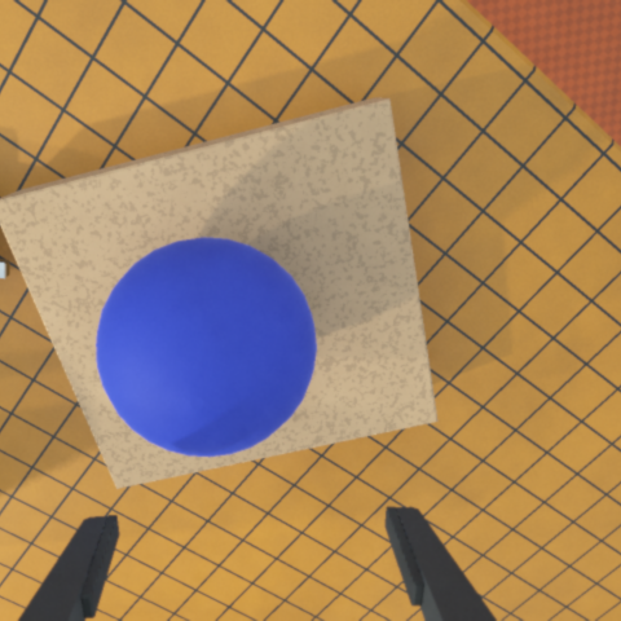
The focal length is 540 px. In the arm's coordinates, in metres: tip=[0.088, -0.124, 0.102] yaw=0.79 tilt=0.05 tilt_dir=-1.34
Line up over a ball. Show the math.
Ball: at (206, 347)
Going straight down, the gripper lands at: (255, 381)
Gap right in the image ≈ -0.011 m
Gap up in the image ≈ 0.045 m
Image right, in the arm's axes = (cos(yaw), sin(yaw)) = (cos(0.79), sin(0.79)) = (0.704, 0.710)
Image up, in the arm's axes = (-sin(yaw), cos(yaw)) = (-0.710, 0.704)
Move = gap right × image right + gap up × image up = -0.011 × (0.704, 0.710) + 0.045 × (-0.710, 0.704) = (-0.040, 0.024) m
New position = tip + move = (0.088, -0.124) + (-0.040, 0.024) = (0.048, -0.100) m
Distance to move = √((-0.040)² + 0.024²) = 0.047 m
Lined up before moving (within 0.02 m)? 0.047 ≥ 0.02, so no
